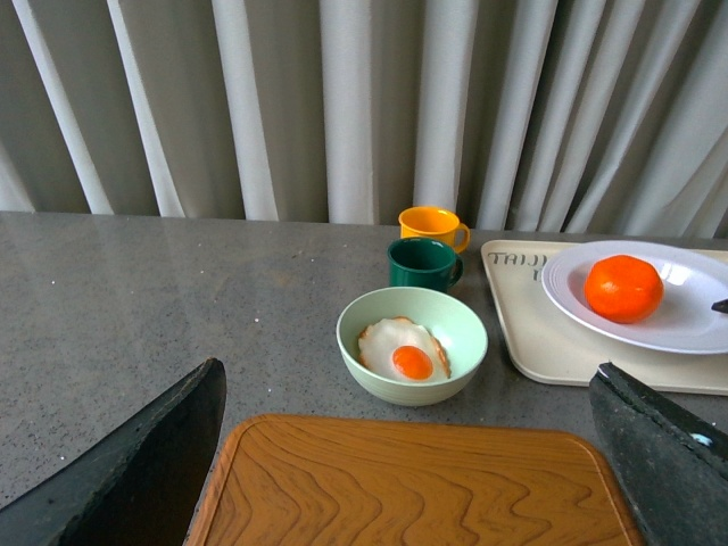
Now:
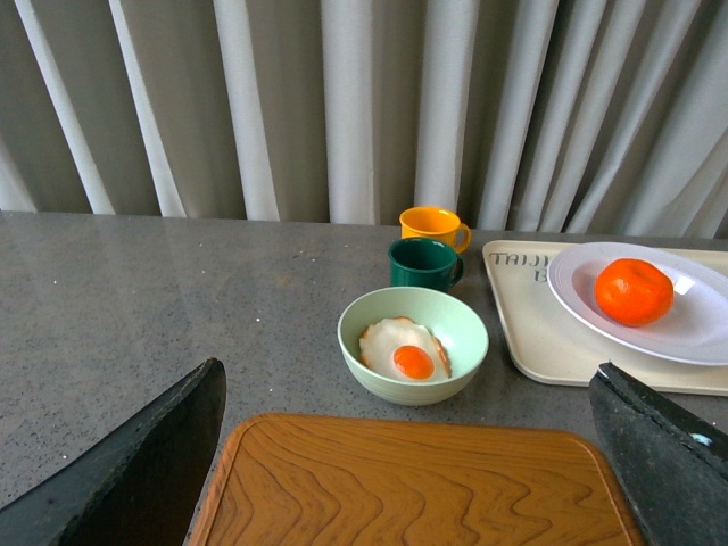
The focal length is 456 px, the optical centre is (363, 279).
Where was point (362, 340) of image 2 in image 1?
[361, 341]
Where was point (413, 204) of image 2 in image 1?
[412, 204]
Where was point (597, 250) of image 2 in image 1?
[594, 250]
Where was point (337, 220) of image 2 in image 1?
[336, 220]
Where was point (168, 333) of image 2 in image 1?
[167, 334]
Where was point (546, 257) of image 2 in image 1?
[545, 257]
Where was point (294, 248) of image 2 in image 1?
[292, 248]
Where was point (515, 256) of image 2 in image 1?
[514, 256]
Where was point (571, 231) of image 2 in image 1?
[570, 231]
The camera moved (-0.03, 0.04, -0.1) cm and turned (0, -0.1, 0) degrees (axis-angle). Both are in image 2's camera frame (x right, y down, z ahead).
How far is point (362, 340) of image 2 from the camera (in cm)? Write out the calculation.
In image 1: (361, 341)
Lens distortion: small
Corrected for the turn = (361, 341) rotated by (0, 0.1, 0) degrees = (362, 341)
Parallax in y = 341 - 340 = 1 px, too small to triangulate
Estimated depth: about 42.2 cm
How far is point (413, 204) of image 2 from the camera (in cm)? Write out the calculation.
In image 1: (412, 204)
Lens distortion: small
Corrected for the turn = (412, 204) rotated by (0, 0.1, 0) degrees = (413, 204)
Parallax in x = 413 - 413 = 0 px, too small to triangulate
Estimated depth: about 72.2 cm
